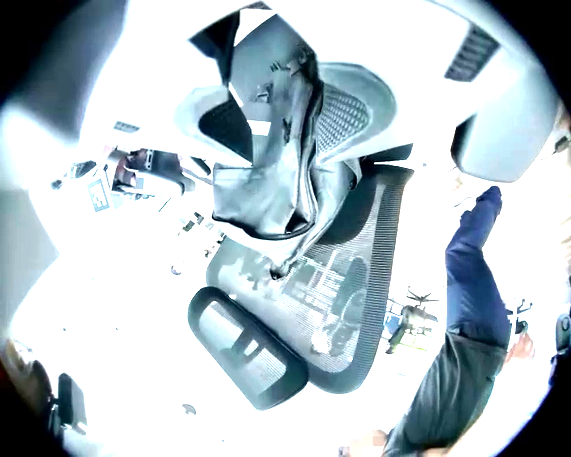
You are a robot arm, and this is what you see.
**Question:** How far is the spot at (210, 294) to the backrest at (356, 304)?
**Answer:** 0.383 metres.

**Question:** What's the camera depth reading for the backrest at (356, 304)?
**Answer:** 0.211 metres.

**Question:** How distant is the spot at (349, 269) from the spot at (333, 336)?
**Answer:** 0.135 metres.

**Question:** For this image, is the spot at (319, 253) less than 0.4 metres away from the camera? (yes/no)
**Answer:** Yes.

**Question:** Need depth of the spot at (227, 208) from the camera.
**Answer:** 0.250 metres.

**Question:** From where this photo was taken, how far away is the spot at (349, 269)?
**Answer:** 0.244 metres.

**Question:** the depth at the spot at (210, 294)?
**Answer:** 0.350 metres.

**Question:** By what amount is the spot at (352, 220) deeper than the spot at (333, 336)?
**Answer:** 0.070 metres.

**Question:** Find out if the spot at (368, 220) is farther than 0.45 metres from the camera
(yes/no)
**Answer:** No.

